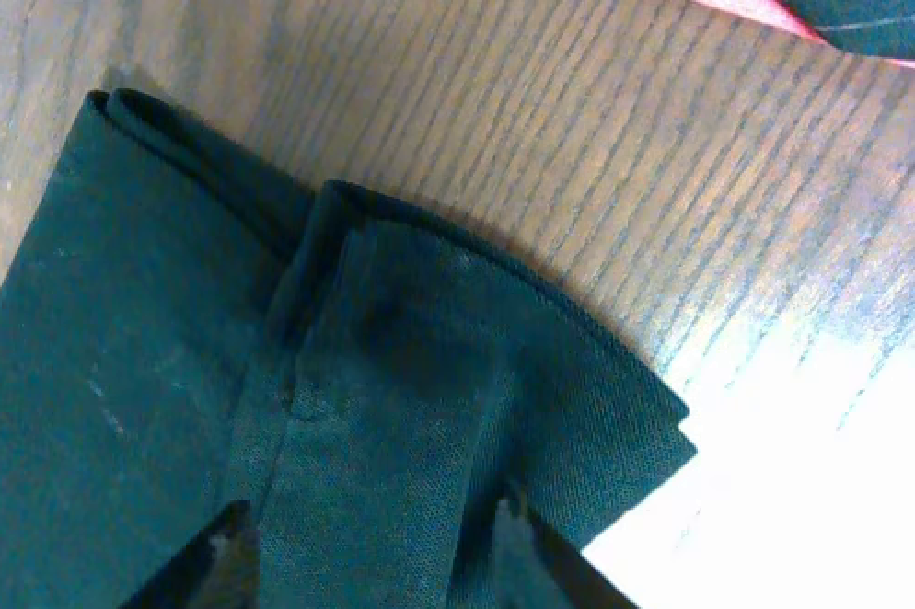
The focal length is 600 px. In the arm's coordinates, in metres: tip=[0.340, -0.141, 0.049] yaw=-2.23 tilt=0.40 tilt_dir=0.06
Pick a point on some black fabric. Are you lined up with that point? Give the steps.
Black fabric: at (869, 34)
Spot straight below the gripper: (432, 441)
Gap right in the picture: about 0.079 m
Gap up in the picture: about 0.087 m
Picture right, in the arm's axes = (cos(yaw), sin(yaw)) = (cos(-2.23), sin(-2.23)) = (-0.612, -0.790)
Picture up, in the arm's axes = (-sin(yaw), cos(yaw)) = (0.790, -0.612)
Move = gap right * picture right + gap up * picture up = 0.079 * (-0.612, -0.790) + 0.087 * (0.790, -0.612) = (0.020, -0.116) m
Goal = tip + move = (0.340, -0.141) + (0.020, -0.116) = (0.360, -0.257) m
Distance to move = sqrt(0.020^2 + (-0.116)^2) = 0.118 m
Lined up (within 0.02 m)? 0.118 >= 0.02, so no
